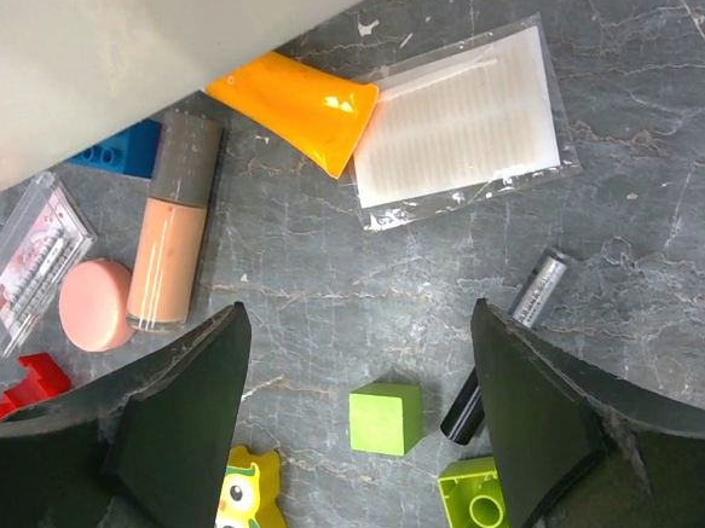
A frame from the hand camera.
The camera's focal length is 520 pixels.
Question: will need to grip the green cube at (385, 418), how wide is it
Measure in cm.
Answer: Probably around 3.3 cm.

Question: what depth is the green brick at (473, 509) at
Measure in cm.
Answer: It's about 20.7 cm away.

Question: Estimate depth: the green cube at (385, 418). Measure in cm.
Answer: 22.0 cm.

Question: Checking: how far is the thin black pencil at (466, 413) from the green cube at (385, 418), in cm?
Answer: Around 3.4 cm, point to point.

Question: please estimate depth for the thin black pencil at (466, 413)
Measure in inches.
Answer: The depth is 8.6 in.

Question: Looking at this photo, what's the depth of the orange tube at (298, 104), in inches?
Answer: The orange tube at (298, 104) sits about 9.8 in away.

